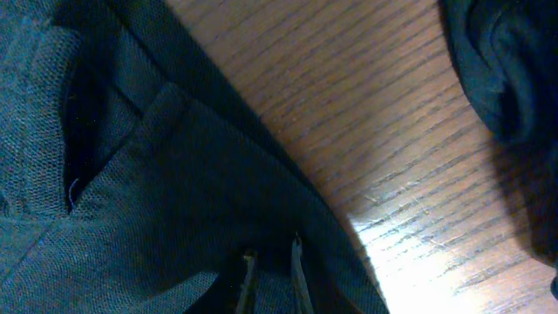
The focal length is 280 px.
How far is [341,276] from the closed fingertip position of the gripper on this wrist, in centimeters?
2.4

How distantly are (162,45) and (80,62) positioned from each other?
0.03 metres

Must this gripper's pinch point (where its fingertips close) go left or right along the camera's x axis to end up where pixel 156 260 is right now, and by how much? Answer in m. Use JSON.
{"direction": "left", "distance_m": 0.042}

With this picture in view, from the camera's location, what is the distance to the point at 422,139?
8.6 centimetres

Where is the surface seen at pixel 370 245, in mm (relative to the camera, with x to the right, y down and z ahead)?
(32, 30, 95)

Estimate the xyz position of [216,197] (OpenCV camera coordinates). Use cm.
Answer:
(-2.0, 1.4, 9.3)

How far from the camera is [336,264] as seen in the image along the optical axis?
0.10m

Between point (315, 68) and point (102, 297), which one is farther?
point (102, 297)

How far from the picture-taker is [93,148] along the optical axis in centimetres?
9.1

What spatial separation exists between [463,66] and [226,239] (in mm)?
88

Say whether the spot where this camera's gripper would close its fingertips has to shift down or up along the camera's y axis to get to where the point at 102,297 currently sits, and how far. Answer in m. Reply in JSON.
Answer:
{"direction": "down", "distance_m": 0.018}

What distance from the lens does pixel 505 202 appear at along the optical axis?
0.09m

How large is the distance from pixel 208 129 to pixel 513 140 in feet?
0.29

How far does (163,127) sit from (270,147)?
3.4 cm

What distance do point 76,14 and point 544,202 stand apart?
0.15 metres

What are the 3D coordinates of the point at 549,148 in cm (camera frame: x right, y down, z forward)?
(6.8, -0.2, 7.0)

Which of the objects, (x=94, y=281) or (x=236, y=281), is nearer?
(x=236, y=281)

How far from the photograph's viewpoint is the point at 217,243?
95 millimetres

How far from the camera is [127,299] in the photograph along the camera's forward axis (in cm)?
10.4

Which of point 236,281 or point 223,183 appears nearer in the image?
point 236,281

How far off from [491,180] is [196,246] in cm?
9.7

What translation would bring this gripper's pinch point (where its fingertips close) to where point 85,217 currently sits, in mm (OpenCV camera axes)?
(-64, -14, 0)

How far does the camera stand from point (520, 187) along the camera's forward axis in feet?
0.29

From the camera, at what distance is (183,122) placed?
0.09 meters

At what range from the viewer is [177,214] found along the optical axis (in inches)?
3.74
